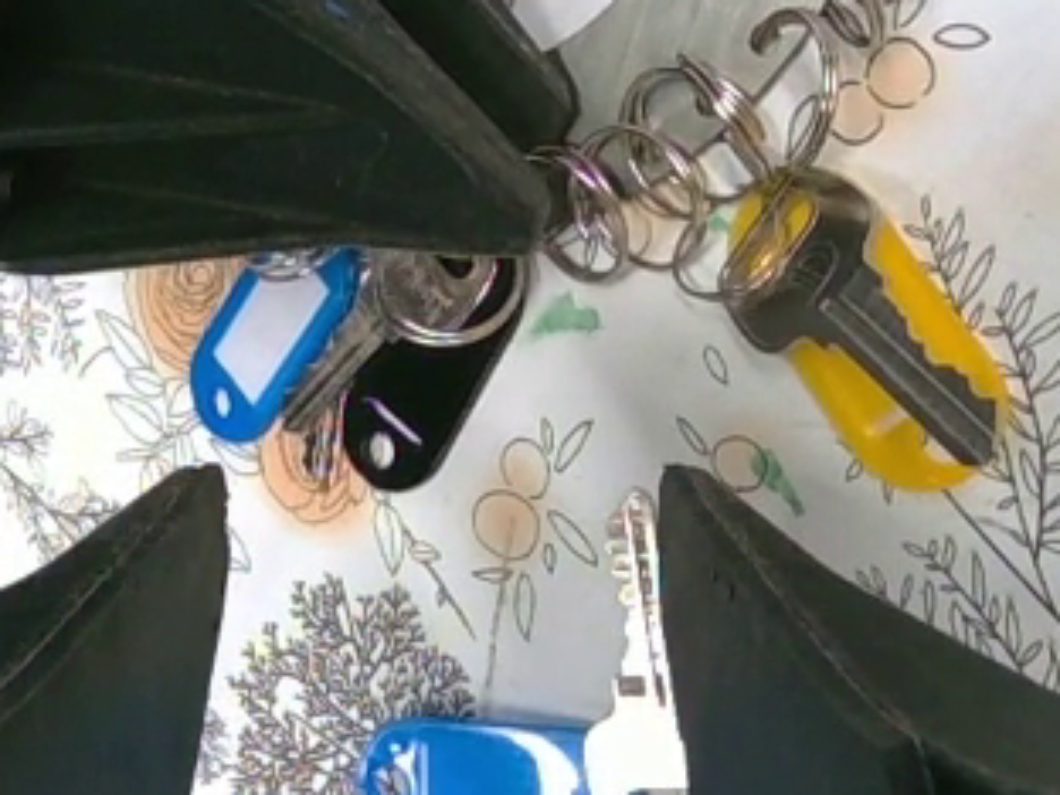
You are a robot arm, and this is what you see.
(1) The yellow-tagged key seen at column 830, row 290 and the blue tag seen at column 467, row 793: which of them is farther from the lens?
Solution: The blue tag is farther.
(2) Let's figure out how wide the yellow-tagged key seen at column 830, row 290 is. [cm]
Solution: My estimate is 2.3 cm.
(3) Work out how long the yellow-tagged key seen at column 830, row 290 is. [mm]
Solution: Roughly 48 mm at its longest.
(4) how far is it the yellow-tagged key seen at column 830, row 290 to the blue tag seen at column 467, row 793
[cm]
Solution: It comes to 9.9 cm.
